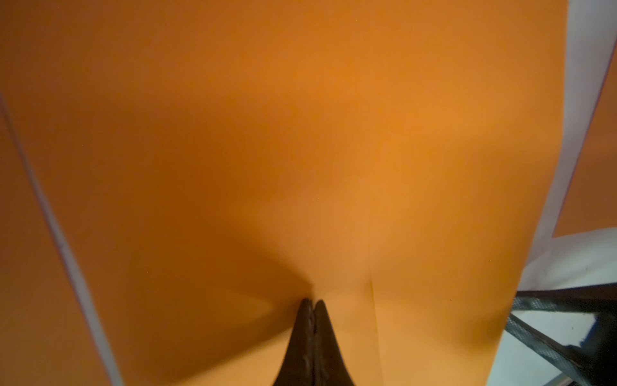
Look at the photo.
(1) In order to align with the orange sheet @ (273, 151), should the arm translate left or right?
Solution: Left!
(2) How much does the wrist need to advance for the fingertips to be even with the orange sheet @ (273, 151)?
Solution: About 1.1 centimetres.
